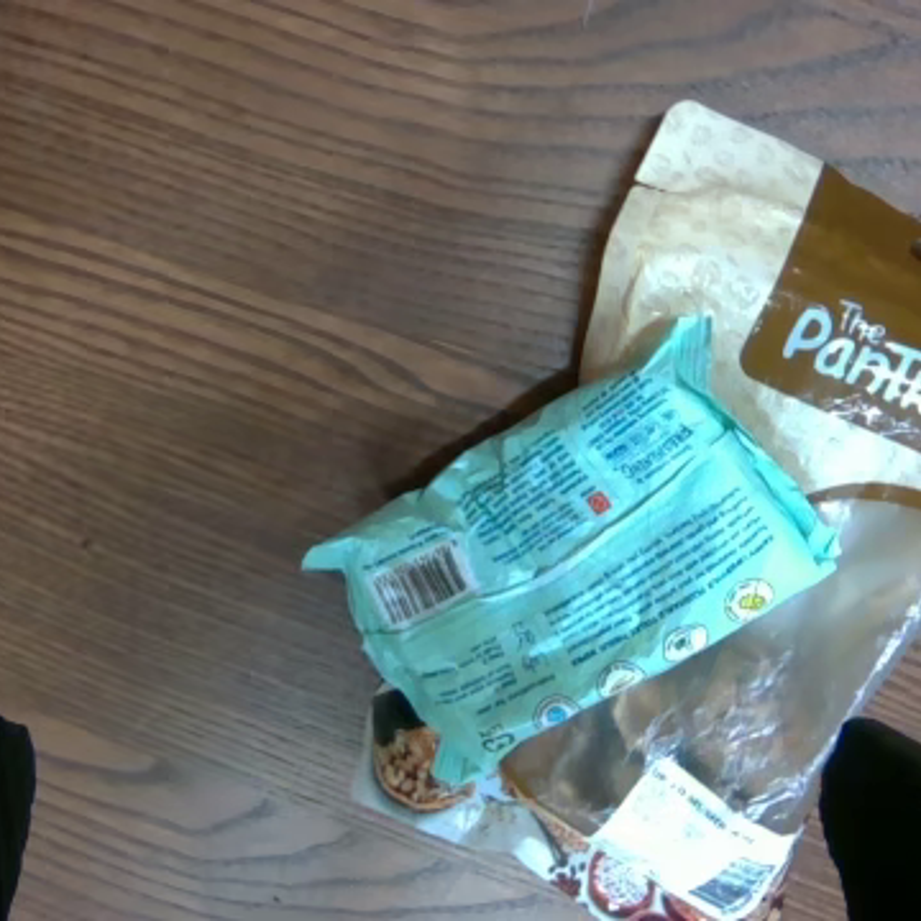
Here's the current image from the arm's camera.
Q: In 3D, how far are the fingertips from the teal packet seen at (610, 535)?
A: 13.0 centimetres
